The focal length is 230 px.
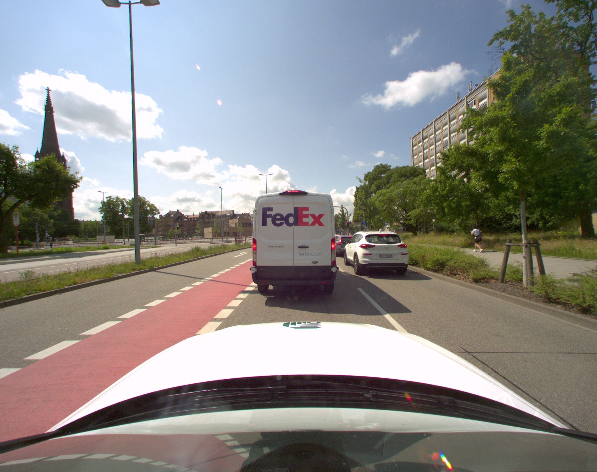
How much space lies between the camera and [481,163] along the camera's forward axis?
599 centimetres

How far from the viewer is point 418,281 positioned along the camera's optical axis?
293 inches

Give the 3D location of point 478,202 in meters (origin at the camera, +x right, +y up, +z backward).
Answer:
(14.64, 2.72, -18.85)

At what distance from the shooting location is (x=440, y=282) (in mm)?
7233

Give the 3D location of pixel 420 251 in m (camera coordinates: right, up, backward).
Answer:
(5.31, -0.65, -10.11)

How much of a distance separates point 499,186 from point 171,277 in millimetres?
10408

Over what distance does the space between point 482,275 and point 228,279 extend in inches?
310

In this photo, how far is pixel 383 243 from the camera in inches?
320

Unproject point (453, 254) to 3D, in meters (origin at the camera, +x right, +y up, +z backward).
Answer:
(5.73, -0.68, -8.60)

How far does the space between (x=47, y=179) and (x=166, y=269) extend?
76.0 feet

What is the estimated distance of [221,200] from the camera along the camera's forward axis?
53.3m

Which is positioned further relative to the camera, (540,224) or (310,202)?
(540,224)

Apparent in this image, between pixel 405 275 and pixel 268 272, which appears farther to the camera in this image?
pixel 405 275

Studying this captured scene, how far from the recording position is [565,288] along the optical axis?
14.5ft

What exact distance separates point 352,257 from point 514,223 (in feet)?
85.2

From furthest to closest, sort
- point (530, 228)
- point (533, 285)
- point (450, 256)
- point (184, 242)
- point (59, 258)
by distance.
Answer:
1. point (184, 242)
2. point (530, 228)
3. point (59, 258)
4. point (450, 256)
5. point (533, 285)

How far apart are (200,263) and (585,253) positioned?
57.6 ft

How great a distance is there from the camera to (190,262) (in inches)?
506

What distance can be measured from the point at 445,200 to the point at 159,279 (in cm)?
1847

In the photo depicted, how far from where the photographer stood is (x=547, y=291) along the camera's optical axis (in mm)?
4712

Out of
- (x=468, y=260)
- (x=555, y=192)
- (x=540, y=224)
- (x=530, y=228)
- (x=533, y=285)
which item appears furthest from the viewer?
(x=530, y=228)

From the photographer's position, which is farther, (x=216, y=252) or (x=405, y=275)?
(x=216, y=252)

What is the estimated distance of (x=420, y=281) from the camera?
7412 mm
